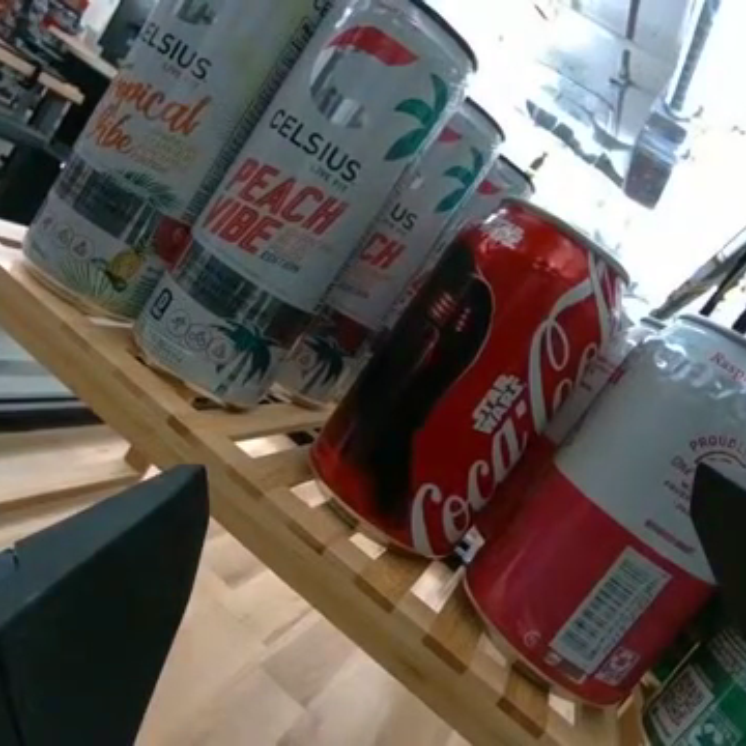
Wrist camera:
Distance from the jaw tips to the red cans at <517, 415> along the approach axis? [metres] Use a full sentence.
The forward offset of the red cans at <517, 415> from the gripper's fingertips along the gripper's axis is 0.109 m.
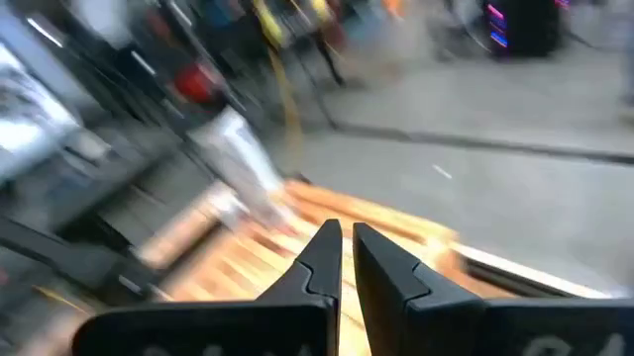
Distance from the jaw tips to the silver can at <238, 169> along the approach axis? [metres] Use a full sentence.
The forward offset of the silver can at <238, 169> from the gripper's fingertips along the gripper's axis is 0.245 m.
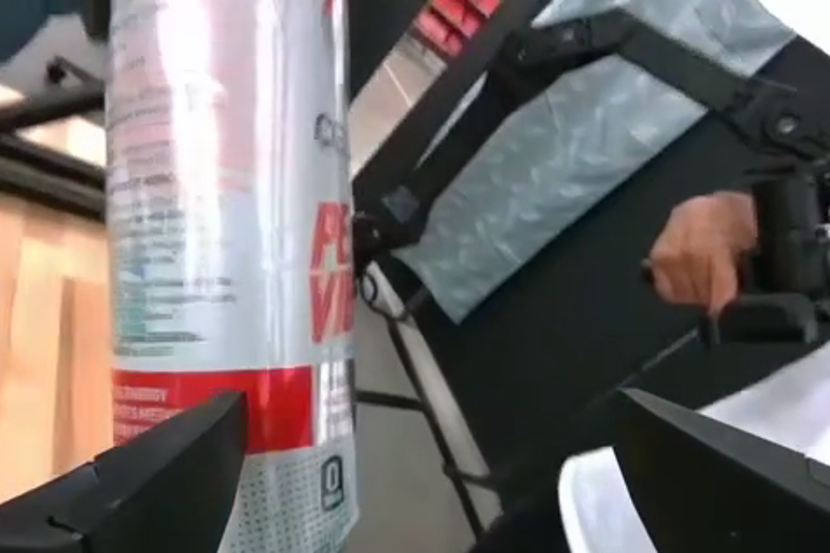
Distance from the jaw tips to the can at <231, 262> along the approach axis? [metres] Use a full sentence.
The forward offset of the can at <231, 262> from the gripper's fingertips along the gripper's axis is 0.024 m.
